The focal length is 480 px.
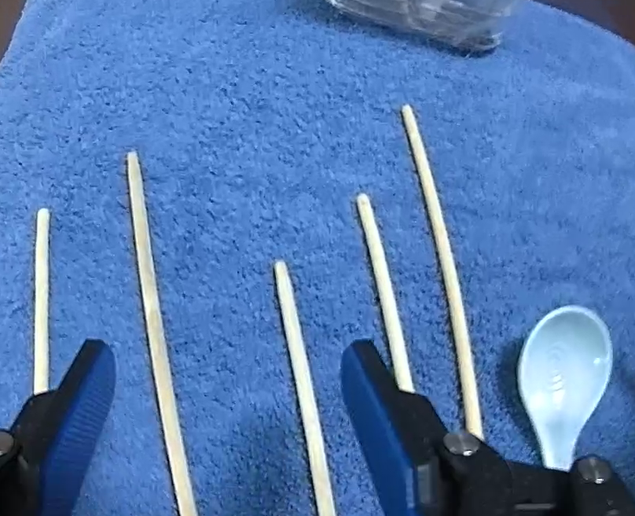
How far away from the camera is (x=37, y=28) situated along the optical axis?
0.24 metres

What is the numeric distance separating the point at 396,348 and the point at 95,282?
0.12 meters

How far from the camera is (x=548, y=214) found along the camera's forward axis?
0.25 m

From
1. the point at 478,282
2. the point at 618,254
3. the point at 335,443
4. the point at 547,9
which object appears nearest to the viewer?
the point at 335,443

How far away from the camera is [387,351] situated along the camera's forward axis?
188 mm

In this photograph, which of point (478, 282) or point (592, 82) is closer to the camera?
point (478, 282)

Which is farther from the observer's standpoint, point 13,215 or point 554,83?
point 554,83

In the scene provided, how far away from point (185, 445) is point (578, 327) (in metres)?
0.16

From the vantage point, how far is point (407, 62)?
0.28m

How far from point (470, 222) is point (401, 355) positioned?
0.08 metres

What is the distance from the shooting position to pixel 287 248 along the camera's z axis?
20.1 cm

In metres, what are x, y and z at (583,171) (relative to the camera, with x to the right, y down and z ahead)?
(0.174, -0.051, 0.274)

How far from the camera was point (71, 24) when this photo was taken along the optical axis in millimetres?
248

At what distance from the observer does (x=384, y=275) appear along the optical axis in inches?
7.89

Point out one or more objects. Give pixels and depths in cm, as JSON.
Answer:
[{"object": "blue towel", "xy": [236, 69], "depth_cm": 25.0}, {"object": "light blue spoon", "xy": [563, 376], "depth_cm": 18.3}]

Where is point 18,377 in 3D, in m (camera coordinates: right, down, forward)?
(-0.107, 0.046, 0.148)

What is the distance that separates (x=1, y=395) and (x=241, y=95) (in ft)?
0.61

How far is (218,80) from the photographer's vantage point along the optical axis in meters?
0.24
